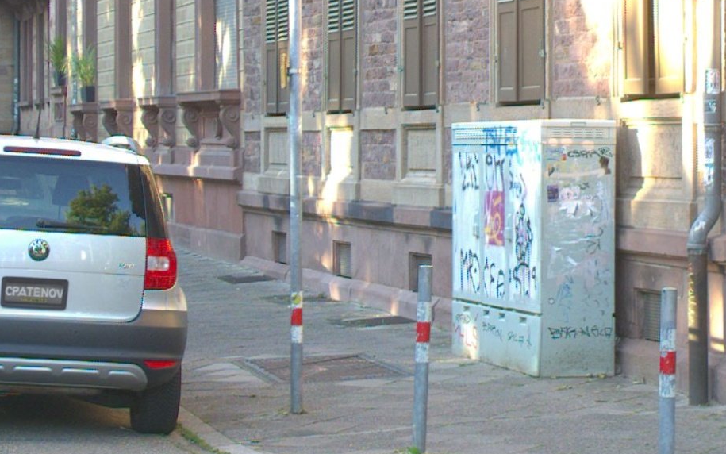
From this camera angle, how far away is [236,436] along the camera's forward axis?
50.3 ft

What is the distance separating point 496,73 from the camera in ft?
67.9

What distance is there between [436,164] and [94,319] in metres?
8.22

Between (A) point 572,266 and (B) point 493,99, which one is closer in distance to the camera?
(A) point 572,266

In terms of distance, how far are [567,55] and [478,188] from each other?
2538mm

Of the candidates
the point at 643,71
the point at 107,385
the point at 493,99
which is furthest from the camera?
the point at 493,99

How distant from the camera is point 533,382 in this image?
1724 cm

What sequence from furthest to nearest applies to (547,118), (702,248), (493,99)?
(493,99) > (547,118) > (702,248)

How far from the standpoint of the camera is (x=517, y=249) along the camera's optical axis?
58.9 feet

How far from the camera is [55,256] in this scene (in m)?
14.4

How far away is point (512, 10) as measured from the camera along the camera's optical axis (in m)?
20.1

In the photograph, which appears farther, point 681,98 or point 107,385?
point 681,98

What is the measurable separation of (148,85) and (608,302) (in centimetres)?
2153

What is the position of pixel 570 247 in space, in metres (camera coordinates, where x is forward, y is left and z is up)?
(17.01, -1.30, -0.12)

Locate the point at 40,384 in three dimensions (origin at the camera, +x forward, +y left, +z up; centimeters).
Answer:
(1461, 173, -84)

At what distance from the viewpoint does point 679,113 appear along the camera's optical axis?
1650 centimetres

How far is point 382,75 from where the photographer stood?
79.6 ft

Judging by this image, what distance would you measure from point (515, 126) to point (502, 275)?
0.99 m

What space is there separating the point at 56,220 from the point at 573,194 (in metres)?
3.84

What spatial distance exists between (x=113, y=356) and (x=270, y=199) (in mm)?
14206

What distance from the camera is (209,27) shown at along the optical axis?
107 ft

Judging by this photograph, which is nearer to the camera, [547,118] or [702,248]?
[702,248]

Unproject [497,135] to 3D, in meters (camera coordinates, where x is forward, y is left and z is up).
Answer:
(18.46, -0.91, 0.62)
